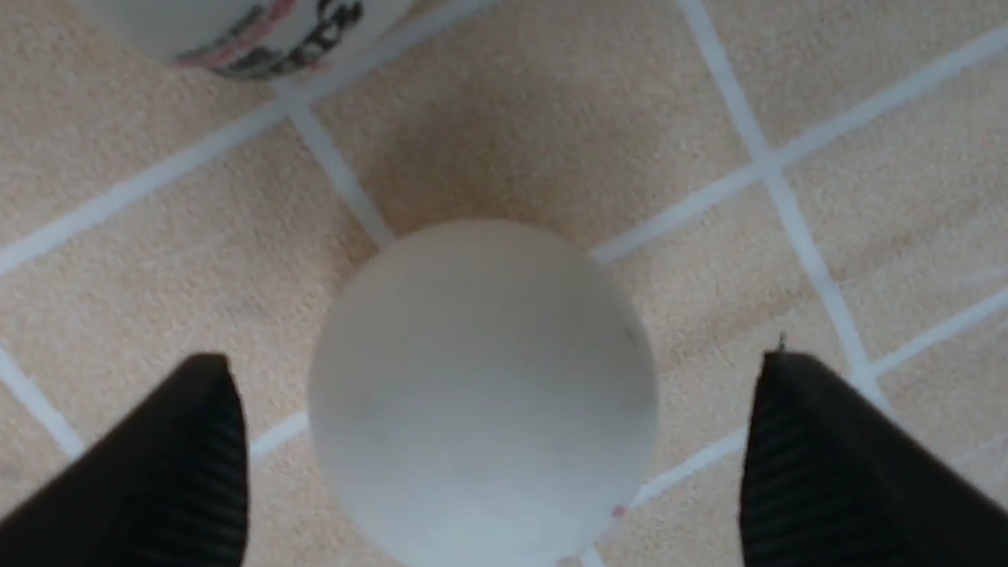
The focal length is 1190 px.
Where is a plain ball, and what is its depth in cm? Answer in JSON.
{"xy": [484, 398], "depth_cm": 12.0}
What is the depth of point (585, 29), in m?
0.145
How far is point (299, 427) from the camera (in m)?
0.158
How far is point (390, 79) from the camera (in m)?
0.143
